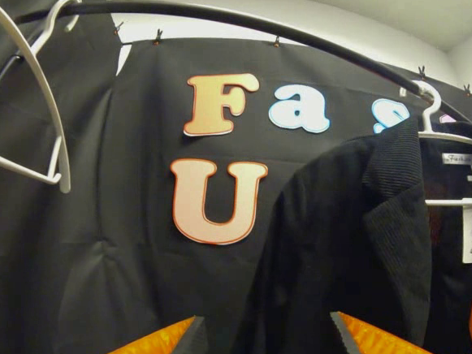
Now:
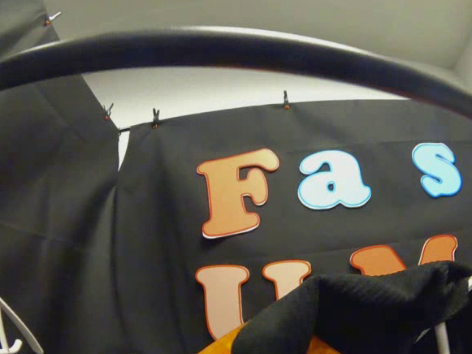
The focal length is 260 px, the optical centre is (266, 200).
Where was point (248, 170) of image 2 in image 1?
[231, 88]
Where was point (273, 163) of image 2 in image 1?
[253, 86]
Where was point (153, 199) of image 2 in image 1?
[143, 102]
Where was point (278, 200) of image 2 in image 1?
[251, 115]
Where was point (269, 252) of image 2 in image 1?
[236, 153]
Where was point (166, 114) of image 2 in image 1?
[168, 34]
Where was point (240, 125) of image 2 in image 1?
[233, 51]
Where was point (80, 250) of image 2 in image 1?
[75, 139]
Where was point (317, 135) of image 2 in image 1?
[296, 72]
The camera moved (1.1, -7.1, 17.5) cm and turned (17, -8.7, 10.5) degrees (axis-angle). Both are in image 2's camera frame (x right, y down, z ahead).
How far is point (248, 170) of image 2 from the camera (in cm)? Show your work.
Same point in image 1: (231, 88)
Lens distortion: too large to triangulate
Depth by eye ≈ 88.2 cm
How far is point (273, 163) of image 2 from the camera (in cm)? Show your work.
Same point in image 1: (253, 86)
Lens distortion: too large to triangulate
Depth by eye ≈ 87.1 cm
